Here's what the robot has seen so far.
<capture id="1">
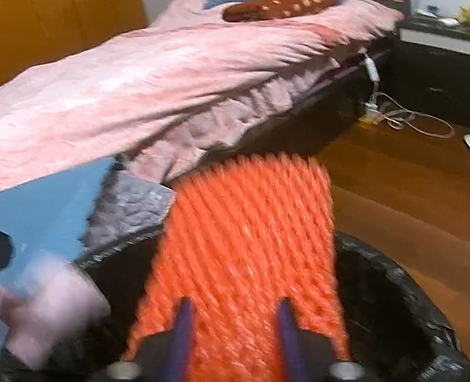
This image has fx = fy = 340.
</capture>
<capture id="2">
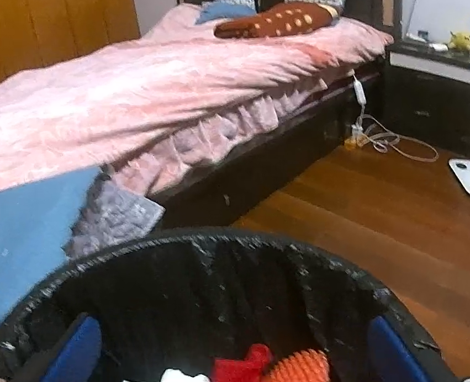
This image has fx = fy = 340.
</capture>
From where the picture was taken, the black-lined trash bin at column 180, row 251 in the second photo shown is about 32 centimetres away.
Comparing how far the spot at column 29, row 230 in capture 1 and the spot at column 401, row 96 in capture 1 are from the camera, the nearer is the spot at column 29, row 230 in capture 1.
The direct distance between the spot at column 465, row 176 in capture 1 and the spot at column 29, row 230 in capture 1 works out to 132 centimetres.
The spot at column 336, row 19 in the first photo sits 127 centimetres from the camera.
